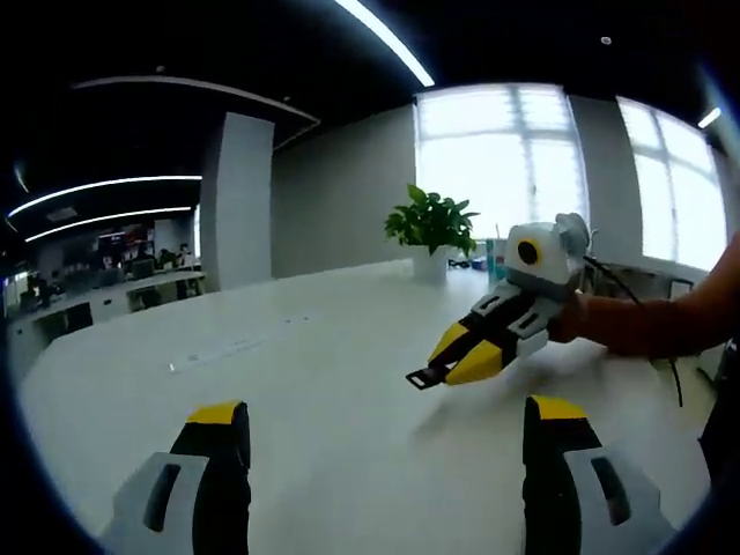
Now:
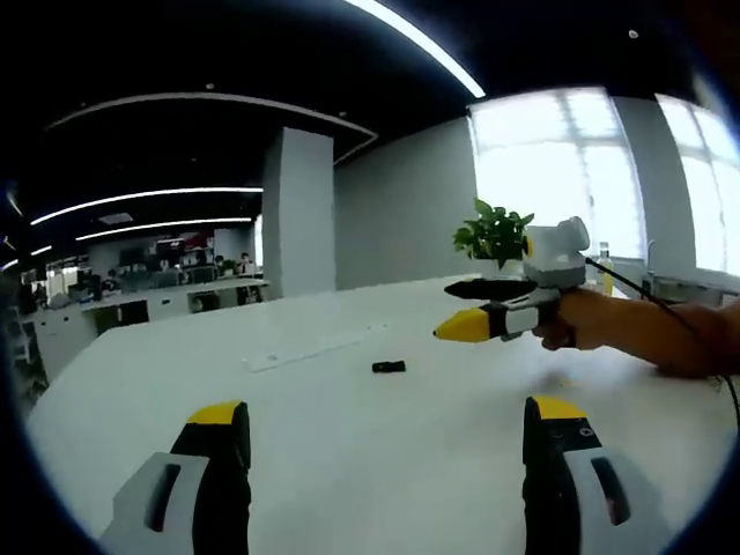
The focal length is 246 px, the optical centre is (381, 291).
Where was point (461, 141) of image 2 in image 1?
[405, 129]
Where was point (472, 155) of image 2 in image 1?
[414, 143]
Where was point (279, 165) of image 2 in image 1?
[218, 152]
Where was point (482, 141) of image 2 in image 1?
[426, 130]
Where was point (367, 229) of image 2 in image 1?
[304, 217]
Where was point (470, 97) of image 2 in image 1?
[417, 86]
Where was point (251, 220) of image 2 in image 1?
[190, 209]
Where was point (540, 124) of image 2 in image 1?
[488, 115]
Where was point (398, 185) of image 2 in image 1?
[336, 172]
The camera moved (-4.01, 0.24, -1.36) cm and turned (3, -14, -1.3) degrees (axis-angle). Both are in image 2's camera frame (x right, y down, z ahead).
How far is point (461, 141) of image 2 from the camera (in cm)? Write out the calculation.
Match in image 1: (405, 129)
Lens distortion: too large to triangulate
Estimated depth ≈ 218.1 cm
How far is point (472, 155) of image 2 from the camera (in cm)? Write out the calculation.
Match in image 1: (414, 143)
Lens distortion: too large to triangulate
Estimated depth ≈ 214.4 cm
